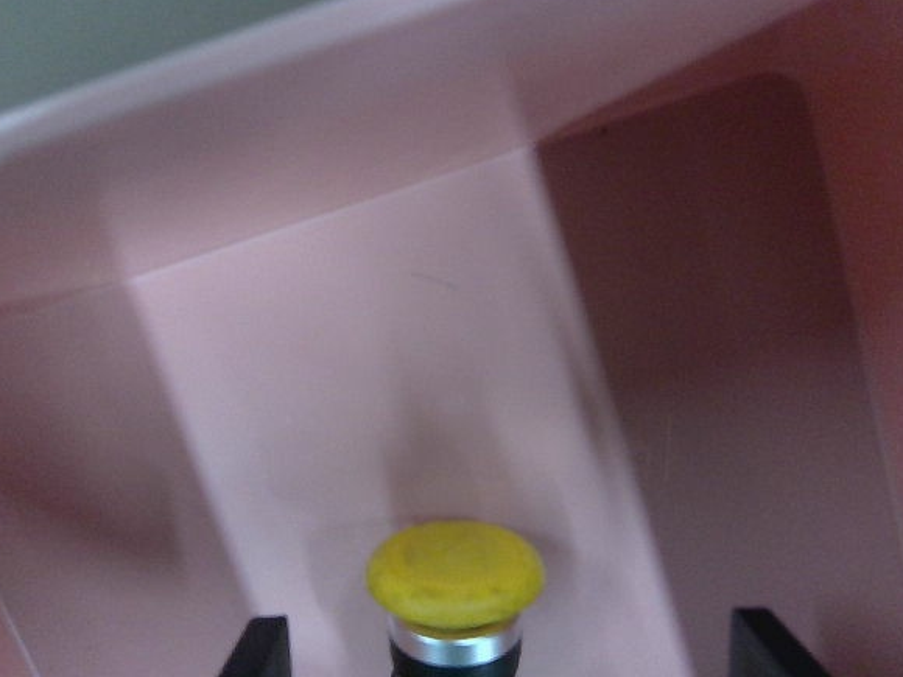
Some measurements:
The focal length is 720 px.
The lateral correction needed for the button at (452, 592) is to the left.
